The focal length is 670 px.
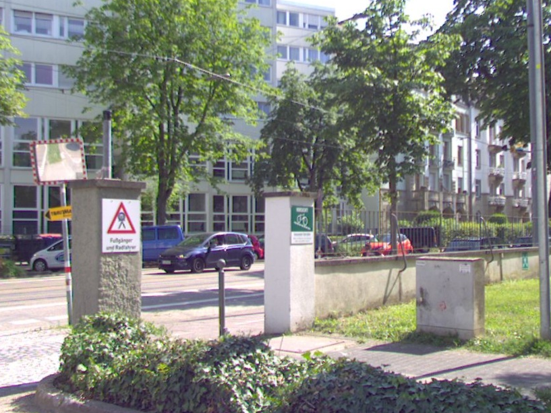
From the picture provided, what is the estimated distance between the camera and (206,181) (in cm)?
3725

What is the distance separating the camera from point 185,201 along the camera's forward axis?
149 feet

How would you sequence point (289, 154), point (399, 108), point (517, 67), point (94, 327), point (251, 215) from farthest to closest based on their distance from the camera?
point (251, 215) > point (289, 154) > point (517, 67) > point (399, 108) > point (94, 327)

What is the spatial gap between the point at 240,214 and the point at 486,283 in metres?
45.1

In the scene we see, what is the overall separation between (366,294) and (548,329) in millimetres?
3039

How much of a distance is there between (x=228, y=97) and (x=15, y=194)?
668 inches

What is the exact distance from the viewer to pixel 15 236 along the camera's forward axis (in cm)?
3745

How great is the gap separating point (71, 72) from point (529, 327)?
3022 centimetres

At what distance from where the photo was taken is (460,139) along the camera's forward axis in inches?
2948

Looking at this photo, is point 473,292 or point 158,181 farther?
point 158,181

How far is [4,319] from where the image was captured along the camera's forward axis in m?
12.7

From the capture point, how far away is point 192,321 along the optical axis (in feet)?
37.8

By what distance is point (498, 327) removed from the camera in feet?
27.5

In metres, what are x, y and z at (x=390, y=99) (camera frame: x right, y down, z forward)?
(3.62, -3.28, 21.14)

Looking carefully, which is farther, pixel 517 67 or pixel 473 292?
pixel 517 67

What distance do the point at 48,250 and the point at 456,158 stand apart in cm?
5480

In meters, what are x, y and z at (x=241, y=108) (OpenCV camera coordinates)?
(-1.63, -4.69, 33.17)

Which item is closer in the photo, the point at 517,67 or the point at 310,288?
the point at 310,288

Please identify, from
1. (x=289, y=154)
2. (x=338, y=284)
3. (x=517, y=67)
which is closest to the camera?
(x=338, y=284)

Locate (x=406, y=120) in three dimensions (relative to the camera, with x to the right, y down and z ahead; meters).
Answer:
(4.02, -2.58, 20.51)

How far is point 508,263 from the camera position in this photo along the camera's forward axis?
1514 cm

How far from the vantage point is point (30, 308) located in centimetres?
1447

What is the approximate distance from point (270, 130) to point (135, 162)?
408 inches
